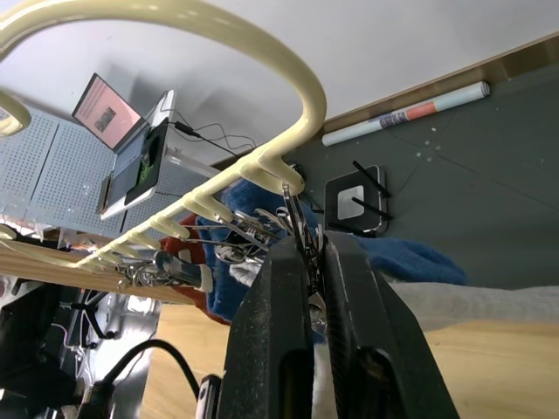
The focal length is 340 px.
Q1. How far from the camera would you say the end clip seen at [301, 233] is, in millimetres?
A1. 96

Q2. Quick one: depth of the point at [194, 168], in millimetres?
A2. 1208

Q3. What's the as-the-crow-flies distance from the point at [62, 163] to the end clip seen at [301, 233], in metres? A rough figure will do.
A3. 1.74

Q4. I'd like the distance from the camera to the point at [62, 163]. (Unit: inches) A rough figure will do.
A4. 60

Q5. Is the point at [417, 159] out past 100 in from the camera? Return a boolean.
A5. False

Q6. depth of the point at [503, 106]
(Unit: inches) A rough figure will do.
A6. 37

